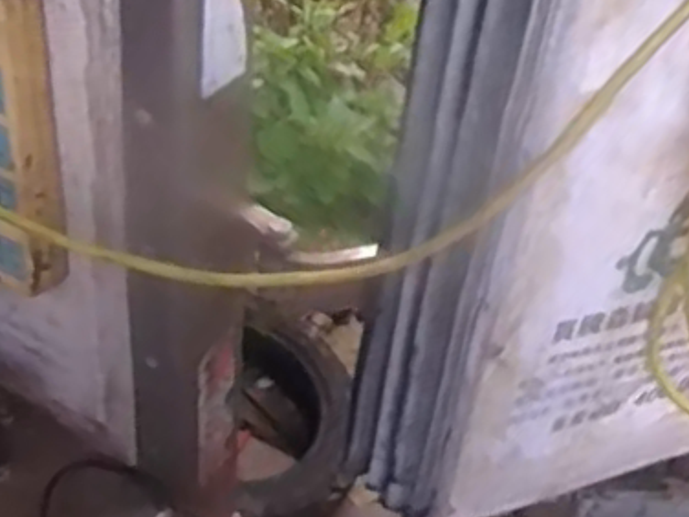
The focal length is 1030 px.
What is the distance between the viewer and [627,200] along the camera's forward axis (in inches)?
25.53

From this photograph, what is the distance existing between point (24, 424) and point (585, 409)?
1.473ft

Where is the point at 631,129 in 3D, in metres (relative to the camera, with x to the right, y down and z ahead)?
(0.165, -0.075, 0.608)

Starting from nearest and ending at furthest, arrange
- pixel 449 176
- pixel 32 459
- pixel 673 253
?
1. pixel 449 176
2. pixel 673 253
3. pixel 32 459

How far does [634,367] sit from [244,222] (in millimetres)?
304

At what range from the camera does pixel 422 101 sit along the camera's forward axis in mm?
630

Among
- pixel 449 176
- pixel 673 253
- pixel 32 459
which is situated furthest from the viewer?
pixel 32 459

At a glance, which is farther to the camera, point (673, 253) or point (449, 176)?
point (673, 253)

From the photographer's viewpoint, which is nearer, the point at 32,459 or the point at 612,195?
the point at 612,195

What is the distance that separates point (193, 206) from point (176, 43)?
4.57 inches

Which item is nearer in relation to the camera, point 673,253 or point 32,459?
point 673,253

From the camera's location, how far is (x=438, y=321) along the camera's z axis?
0.70 metres

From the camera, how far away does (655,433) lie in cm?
83.6

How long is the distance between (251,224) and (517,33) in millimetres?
222

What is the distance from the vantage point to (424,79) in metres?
0.62

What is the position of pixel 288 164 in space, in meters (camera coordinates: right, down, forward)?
(-0.056, -0.092, 1.012)

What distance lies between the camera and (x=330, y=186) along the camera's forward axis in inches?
40.03

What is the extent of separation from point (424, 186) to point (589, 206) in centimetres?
10.0

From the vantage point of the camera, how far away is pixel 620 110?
0.59 m

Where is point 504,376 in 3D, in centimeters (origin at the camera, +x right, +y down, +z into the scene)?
(10.7, 8.0, 70.3)

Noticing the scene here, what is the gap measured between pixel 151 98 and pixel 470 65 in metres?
0.19

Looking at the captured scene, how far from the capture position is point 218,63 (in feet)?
2.06

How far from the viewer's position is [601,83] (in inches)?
22.48
